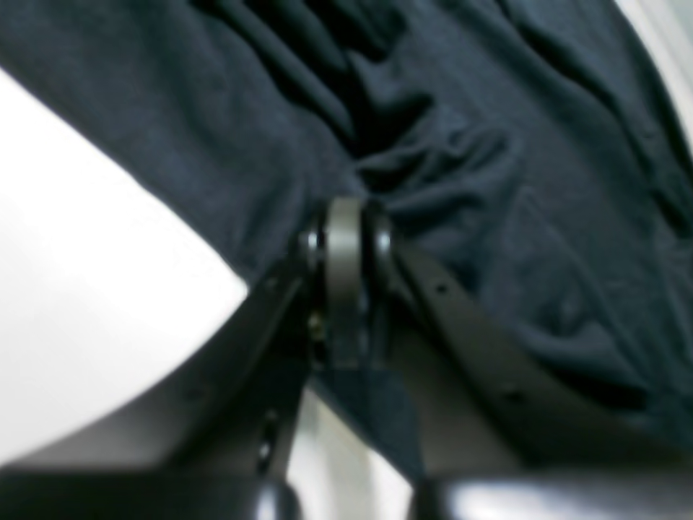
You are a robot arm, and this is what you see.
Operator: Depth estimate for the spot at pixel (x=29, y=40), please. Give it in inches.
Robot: 4.4
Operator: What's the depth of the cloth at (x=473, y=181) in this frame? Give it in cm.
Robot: 18.0
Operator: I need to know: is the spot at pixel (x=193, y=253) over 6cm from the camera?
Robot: Yes
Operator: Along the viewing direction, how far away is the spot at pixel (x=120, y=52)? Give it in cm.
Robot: 12.3
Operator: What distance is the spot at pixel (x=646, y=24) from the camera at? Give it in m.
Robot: 0.325
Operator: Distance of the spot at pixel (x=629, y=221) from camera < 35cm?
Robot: Yes
